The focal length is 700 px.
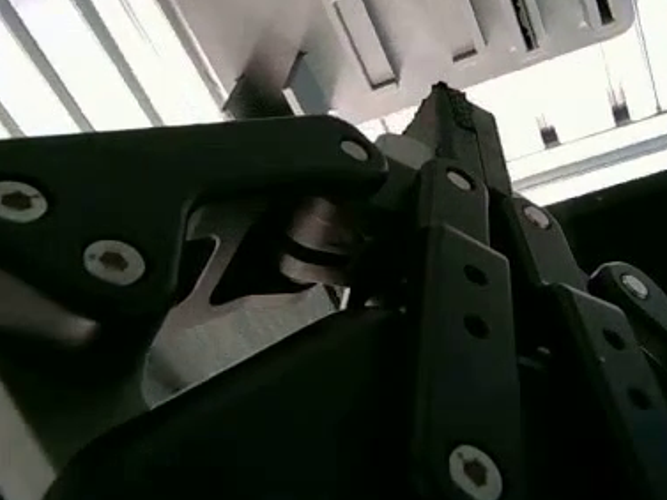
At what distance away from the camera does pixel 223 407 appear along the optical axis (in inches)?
2.83

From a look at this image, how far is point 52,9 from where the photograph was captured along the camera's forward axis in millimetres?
360

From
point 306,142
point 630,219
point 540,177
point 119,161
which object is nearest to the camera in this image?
point 119,161

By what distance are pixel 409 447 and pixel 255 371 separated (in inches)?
0.75

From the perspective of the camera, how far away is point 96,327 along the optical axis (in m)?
0.074

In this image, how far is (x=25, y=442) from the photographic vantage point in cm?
7.4

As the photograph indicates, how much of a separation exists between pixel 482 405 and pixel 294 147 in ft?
0.169

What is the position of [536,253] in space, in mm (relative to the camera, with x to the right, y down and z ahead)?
(34, 1, 116)

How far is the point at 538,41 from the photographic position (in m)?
0.310

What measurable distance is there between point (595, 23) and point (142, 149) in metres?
0.268

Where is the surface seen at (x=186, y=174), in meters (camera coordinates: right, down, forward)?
(-0.019, -0.010, 0.094)

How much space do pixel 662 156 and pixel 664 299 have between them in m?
0.288

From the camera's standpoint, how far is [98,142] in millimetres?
92

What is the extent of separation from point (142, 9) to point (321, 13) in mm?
92

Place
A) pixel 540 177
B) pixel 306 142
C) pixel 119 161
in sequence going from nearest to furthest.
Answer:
pixel 119 161 → pixel 306 142 → pixel 540 177

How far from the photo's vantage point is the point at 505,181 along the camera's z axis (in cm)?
13.7

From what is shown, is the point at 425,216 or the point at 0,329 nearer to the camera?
the point at 0,329

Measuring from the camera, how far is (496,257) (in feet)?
0.333

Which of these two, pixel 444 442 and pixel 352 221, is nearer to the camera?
pixel 444 442

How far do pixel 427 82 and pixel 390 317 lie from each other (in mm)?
281

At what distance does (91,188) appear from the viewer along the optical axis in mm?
85

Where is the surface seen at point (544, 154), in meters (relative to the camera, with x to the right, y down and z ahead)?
(0.117, -0.053, 0.379)

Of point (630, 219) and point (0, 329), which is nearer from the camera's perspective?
point (0, 329)
